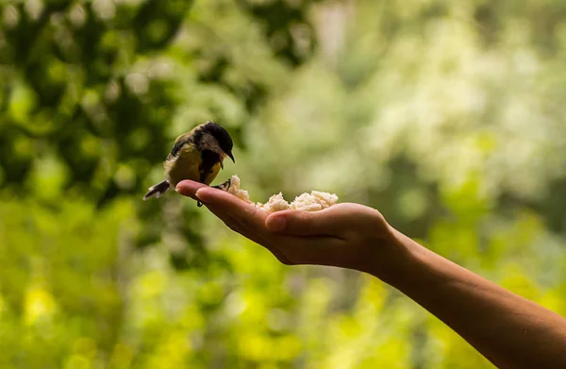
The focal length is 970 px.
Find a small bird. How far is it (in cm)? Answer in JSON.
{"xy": [195, 158], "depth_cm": 78.6}
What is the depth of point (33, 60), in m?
1.025
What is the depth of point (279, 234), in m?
0.698
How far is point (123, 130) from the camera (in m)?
1.052
